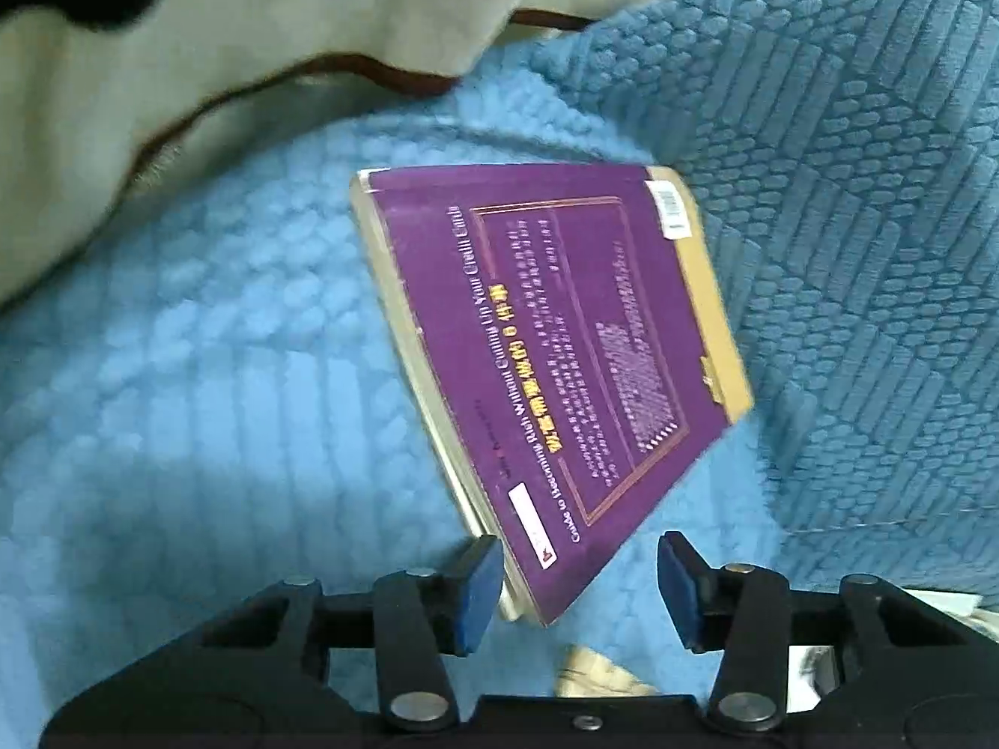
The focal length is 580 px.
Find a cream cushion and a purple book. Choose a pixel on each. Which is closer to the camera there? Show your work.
Cream cushion: at (177, 72), depth ≈ 8.1 cm
Purple book: at (558, 356), depth ≈ 21.0 cm
Compare the depths: 8.1 < 21.0
Closer: cream cushion
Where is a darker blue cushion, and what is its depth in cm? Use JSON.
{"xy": [925, 236], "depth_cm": 24.9}
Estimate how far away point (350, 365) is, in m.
0.159
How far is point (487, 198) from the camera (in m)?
0.190
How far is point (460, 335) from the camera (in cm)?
17.9
